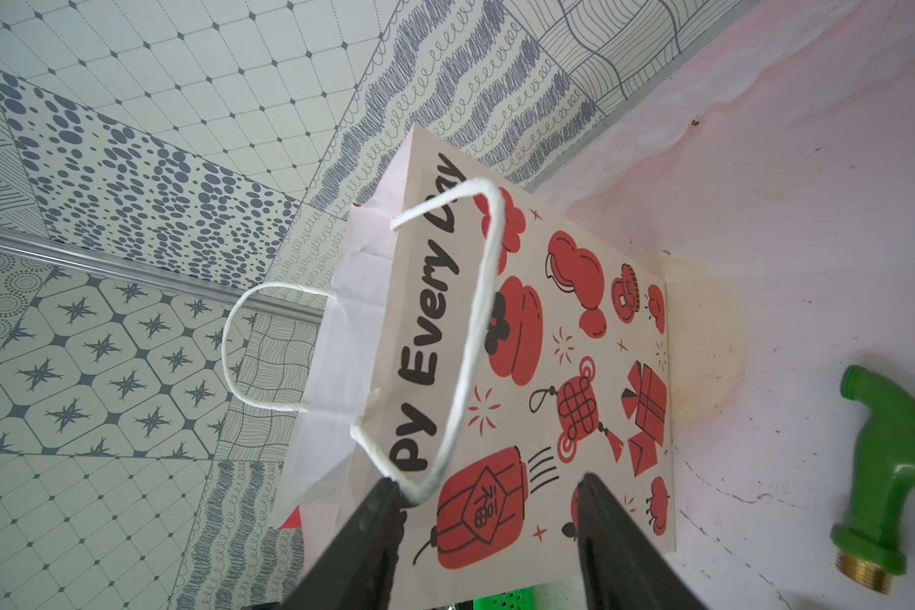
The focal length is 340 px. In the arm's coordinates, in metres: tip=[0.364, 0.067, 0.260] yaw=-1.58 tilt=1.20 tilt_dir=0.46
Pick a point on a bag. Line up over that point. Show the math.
Bag: at (571, 373)
Where the gripper would land: (757, 504)
Offset right in the image ≈ -0.043 m
Offset up in the image ≈ 0.067 m
Image right, in the arm's axes = (cos(yaw), sin(yaw)) = (cos(-1.58), sin(-1.58)) = (-0.009, -1.000)
Image up, in the arm's axes = (-sin(yaw), cos(yaw)) = (1.000, -0.009)
Move = offset right * image right + offset up * image up = -0.043 * (-0.009, -1.000) + 0.067 * (1.000, -0.009) = (0.067, 0.042) m
Target = tip + move = (0.364, 0.067) + (0.067, 0.042) = (0.431, 0.109) m
Length of the move = sqrt(0.067^2 + 0.042^2) = 0.079 m
Lined up already (within 0.02 m)? 0.079 >= 0.02, so no
